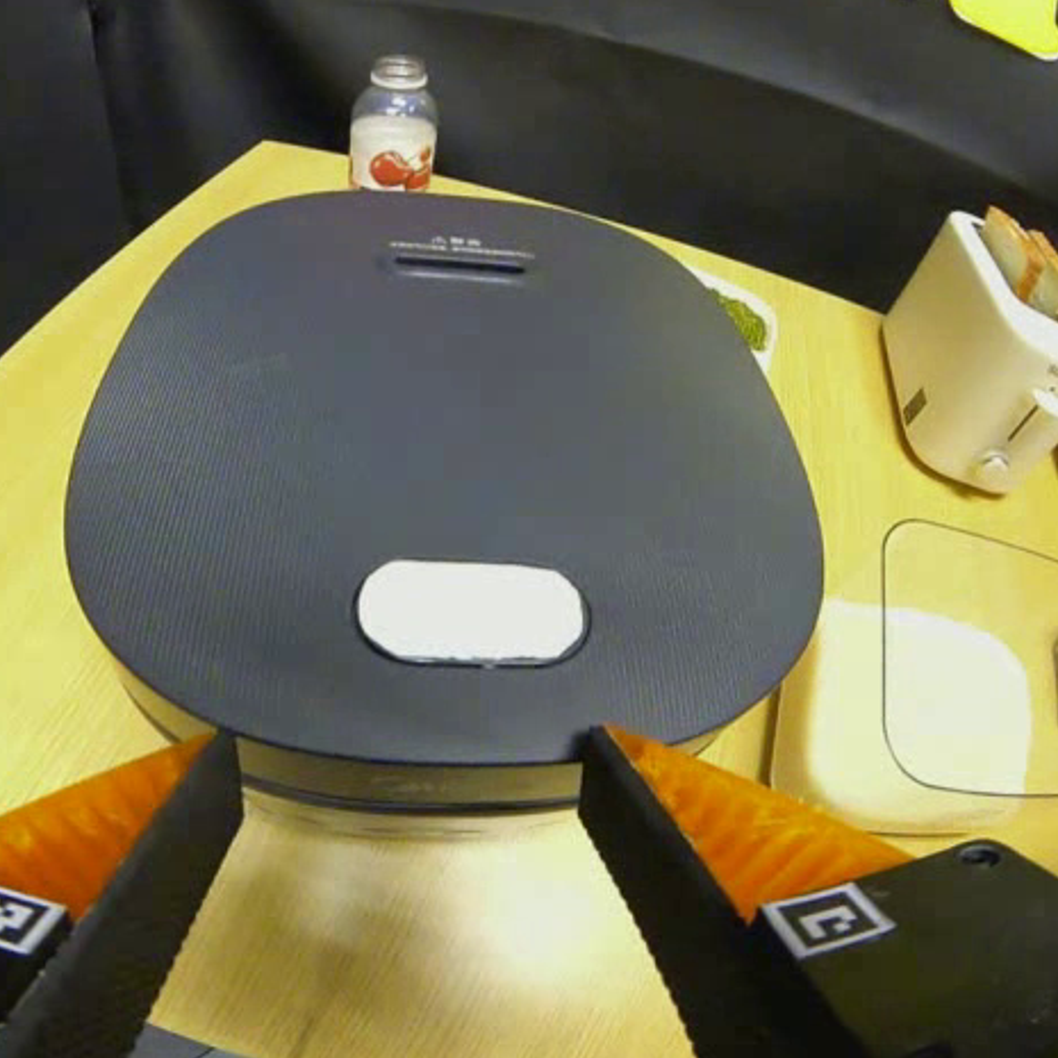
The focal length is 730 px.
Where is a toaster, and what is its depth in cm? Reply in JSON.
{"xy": [995, 365], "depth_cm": 37.3}
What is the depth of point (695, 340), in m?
0.22
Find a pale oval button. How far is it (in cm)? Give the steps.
Pixel: (437, 610)
Edges: (355, 609), (585, 616)
Size in the image = √((585 − 355)² + (616 − 609)²) = 230 px
True size ≈ 4.9 cm
Depth = focal length × true size / size in the image = 730 × 4.9 / 230 = 15.6 cm
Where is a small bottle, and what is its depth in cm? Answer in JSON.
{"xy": [399, 121], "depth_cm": 42.6}
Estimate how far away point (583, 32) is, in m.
0.58
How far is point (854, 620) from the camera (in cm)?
28.7
